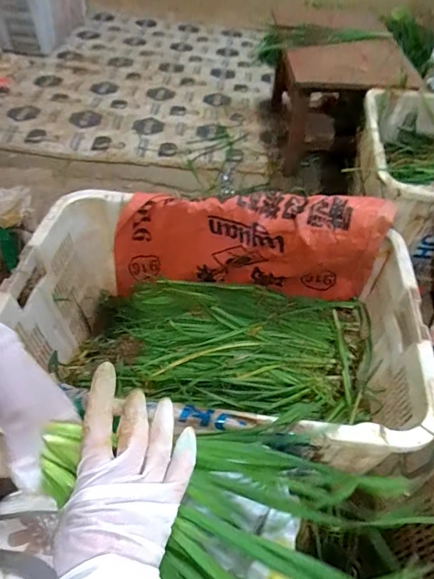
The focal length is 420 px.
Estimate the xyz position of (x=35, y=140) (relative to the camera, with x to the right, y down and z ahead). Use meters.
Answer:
(-0.750, -0.615, 1.817)

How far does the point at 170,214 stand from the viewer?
2.962 ft

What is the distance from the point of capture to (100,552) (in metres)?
0.263

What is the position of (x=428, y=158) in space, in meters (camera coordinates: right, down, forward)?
(0.661, -0.406, 1.333)

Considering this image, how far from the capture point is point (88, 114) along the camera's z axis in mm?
2066

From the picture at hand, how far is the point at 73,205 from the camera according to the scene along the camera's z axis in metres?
0.909

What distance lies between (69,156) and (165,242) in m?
1.010

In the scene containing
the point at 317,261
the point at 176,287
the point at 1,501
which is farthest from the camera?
the point at 176,287

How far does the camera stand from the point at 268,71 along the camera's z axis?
2377 millimetres

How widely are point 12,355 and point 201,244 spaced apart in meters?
0.659

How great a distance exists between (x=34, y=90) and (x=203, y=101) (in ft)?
2.861

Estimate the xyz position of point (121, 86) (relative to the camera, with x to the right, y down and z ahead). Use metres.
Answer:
(-0.503, -1.063, 2.310)

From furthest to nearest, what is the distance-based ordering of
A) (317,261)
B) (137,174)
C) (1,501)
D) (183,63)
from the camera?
(183,63) > (137,174) > (317,261) > (1,501)

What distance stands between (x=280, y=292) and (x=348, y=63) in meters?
0.938

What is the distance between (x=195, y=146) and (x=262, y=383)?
4.015 ft

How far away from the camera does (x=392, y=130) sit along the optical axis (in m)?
1.375

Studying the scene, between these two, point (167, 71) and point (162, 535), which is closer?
point (162, 535)

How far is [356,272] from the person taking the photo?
919 millimetres

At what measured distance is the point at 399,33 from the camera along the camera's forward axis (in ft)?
7.897

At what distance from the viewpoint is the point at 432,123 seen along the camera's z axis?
4.357 ft

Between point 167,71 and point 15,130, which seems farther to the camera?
point 167,71

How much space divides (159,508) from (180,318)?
67.0 cm
